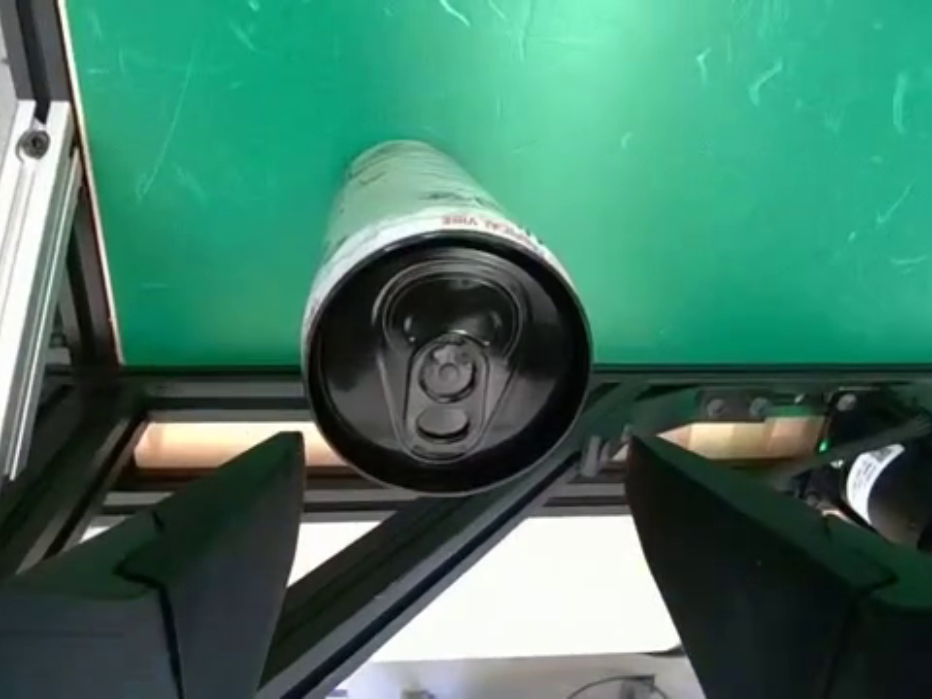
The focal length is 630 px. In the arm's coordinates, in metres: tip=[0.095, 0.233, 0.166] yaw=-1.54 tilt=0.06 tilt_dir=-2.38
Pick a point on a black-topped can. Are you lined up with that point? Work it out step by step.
Black-topped can: at (445, 331)
Going straight down, the gripper lands at: (463, 426)
Gap right in the image ≈ -0.003 m
Gap up in the image ≈ 0.019 m
Image right, in the arm's axes = (cos(yaw), sin(yaw)) = (cos(-1.54), sin(-1.54)) = (0.031, -1.000)
Image up, in the arm's axes = (-sin(yaw), cos(yaw)) = (1.000, 0.031)
Move = gap right * image right + gap up * image up = -0.003 * (0.031, -1.000) + 0.019 * (1.000, 0.031) = (0.019, 0.004) m
Goal = tip + move = (0.095, 0.233) + (0.019, 0.004) = (0.114, 0.237) m
Length of the move = sqrt(0.019^2 + 0.004^2) = 0.019 m
Lined up (within 0.02 m)? 0.019 < 0.02, so yes
